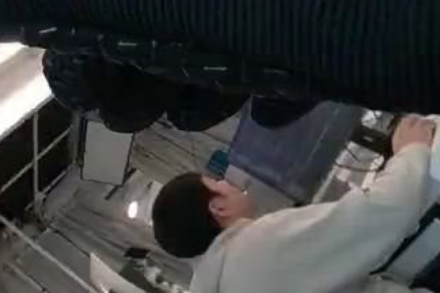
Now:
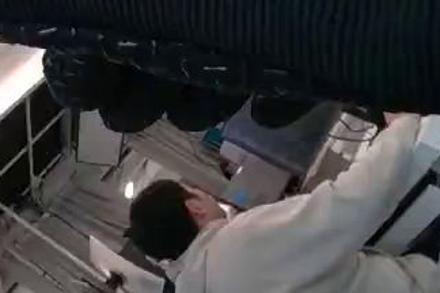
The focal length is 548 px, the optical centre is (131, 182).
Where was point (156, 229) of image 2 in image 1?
moved
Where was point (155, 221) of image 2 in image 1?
moved
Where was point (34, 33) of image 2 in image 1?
on the gripper
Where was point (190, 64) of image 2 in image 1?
on the gripper
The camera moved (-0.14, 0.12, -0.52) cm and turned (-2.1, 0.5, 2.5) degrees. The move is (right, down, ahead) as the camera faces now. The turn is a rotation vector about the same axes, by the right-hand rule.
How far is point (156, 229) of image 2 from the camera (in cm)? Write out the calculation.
In image 1: it moved, so can't triangulate
Depth ~ 122.8 cm
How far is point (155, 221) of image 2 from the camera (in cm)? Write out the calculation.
In image 1: it moved, so can't triangulate
Depth ~ 123.0 cm
